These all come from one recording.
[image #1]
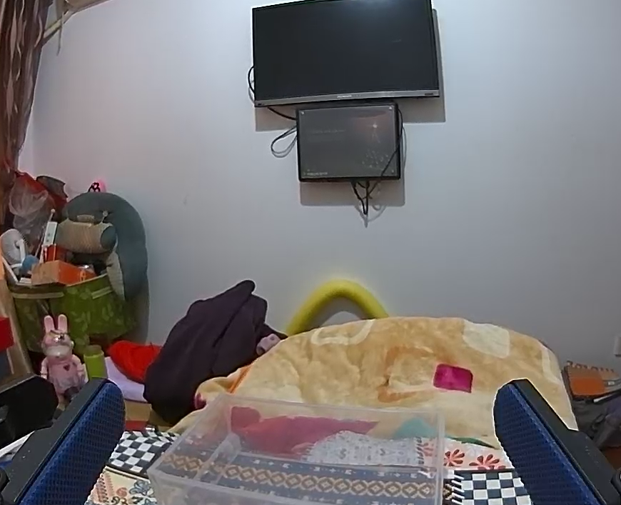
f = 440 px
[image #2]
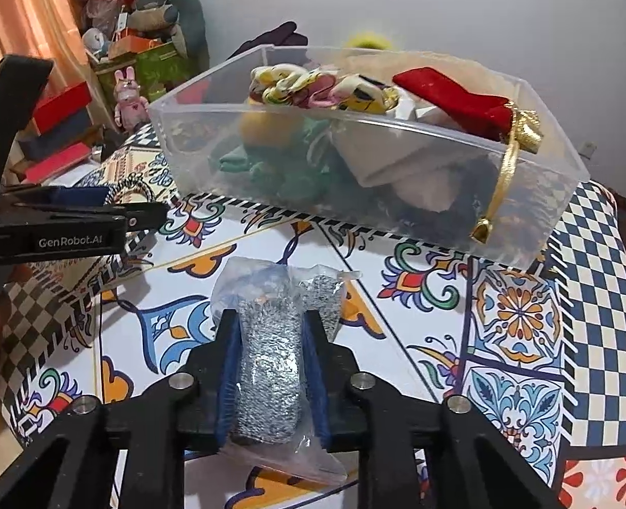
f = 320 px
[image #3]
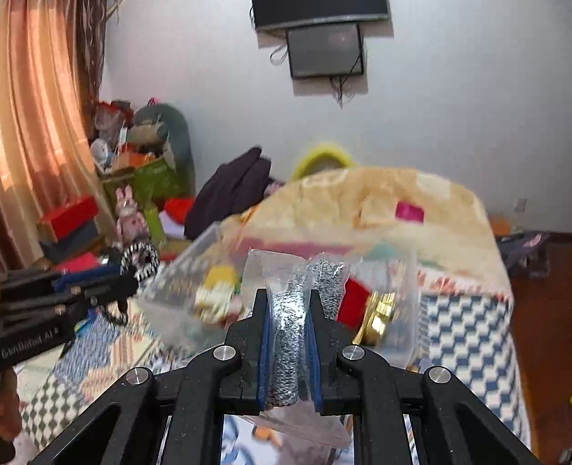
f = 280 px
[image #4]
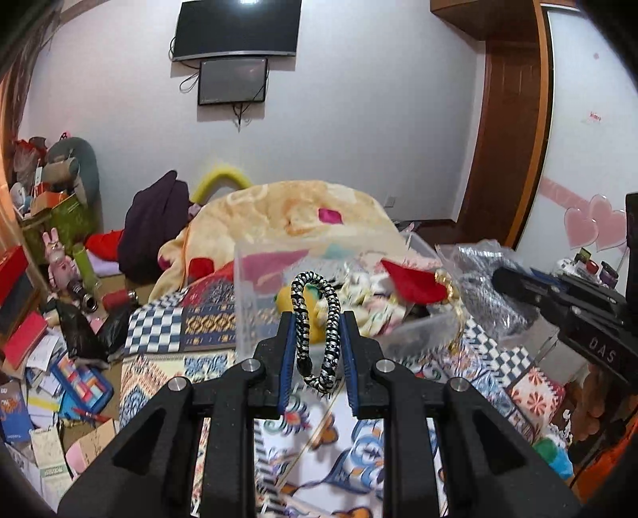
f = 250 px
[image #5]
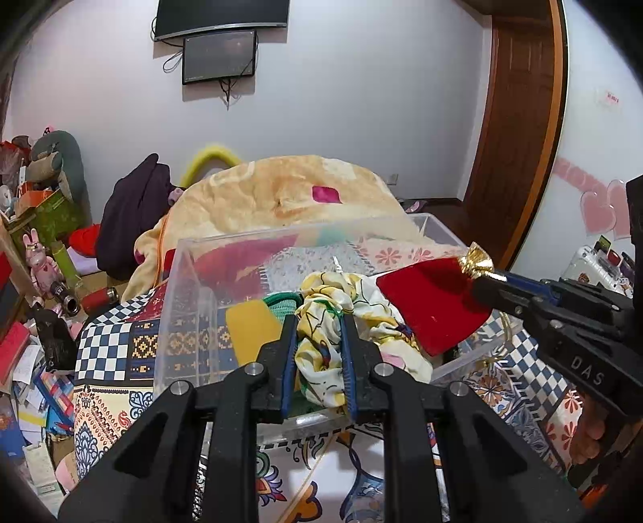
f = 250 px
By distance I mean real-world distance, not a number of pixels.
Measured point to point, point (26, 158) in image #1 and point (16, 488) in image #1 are 8 ft apart.
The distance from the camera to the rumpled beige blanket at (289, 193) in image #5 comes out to 2 ft.
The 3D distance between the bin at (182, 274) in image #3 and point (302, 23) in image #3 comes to 5 ft.
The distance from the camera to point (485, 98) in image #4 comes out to 5 ft.
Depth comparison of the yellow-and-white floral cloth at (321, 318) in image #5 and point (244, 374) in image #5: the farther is the yellow-and-white floral cloth at (321, 318) in image #5.
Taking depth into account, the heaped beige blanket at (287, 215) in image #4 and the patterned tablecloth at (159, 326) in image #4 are 2 ft apart.
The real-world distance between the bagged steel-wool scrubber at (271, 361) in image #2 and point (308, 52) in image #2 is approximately 1 ft.
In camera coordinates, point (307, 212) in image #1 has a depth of 6 ft.
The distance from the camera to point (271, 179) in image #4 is 5 ft.
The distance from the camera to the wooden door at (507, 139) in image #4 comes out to 5 ft.
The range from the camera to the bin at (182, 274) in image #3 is 1 ft.
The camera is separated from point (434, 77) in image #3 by 4 ft.
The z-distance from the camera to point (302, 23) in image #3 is 4 ft.
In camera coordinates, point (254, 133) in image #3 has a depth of 5 ft.
